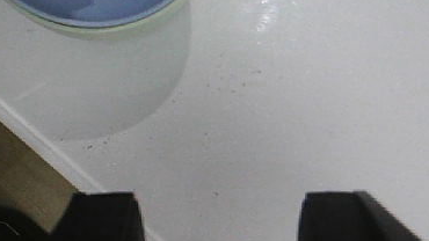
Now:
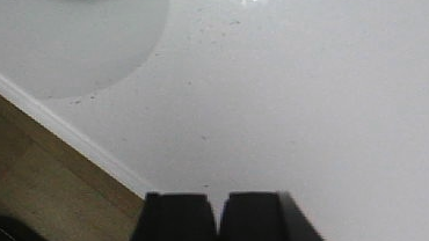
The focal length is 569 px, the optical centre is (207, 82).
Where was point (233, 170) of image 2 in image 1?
[245, 229]
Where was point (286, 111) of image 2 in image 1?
[304, 170]
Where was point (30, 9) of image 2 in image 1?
[48, 45]
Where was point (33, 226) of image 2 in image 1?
[37, 220]
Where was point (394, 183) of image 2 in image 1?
out of view
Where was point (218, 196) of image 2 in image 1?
out of view
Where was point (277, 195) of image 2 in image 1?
on the gripper
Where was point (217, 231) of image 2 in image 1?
on the gripper
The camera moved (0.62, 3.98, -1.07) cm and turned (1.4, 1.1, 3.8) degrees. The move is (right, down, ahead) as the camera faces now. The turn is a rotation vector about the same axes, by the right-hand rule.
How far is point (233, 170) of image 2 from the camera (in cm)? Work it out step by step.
Match in image 1: (245, 229)
Lens distortion: small
Without the rotation = (245, 229) rotated by (-1.4, -1.1, -3.8) degrees = (244, 241)
Disparity in y = 241 − 170 = 71 px
Pixels from centre = 241 − 82 = 159 px
Depth = (focal length × move down − pixels from centre × move ahead) / disparity = (569 × 3.98 − 159 × (-1.07)) / 71 = (2264.62 − (-170.13)) / 71 = 2434.75 / 71 = 34.3 cm
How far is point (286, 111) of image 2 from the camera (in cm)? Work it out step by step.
Match in image 1: (304, 170)
Lens distortion: small
Without the rotation = (304, 170) rotated by (-1.4, -1.1, -3.8) degrees = (299, 178)
Disparity in y = 178 − 111 = 67 px
Pixels from centre = 178 − 82 = 96 px
Depth = (focal length × move down − pixels from centre × move ahead) / disparity = (569 × 3.98 − 96 × (-1.07)) / 67 = (2264.62 − (-102.72)) / 67 = 2367.34 / 67 = 35.3 cm
